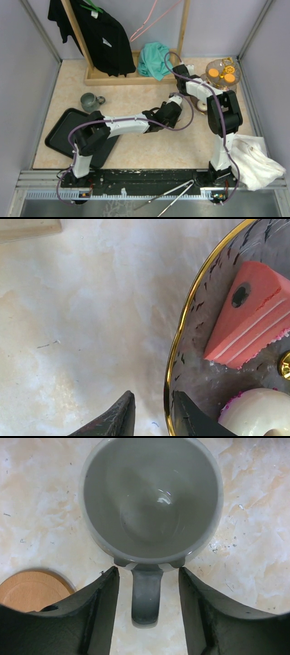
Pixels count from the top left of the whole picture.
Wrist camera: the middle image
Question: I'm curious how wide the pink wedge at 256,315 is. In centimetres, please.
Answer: 4.5

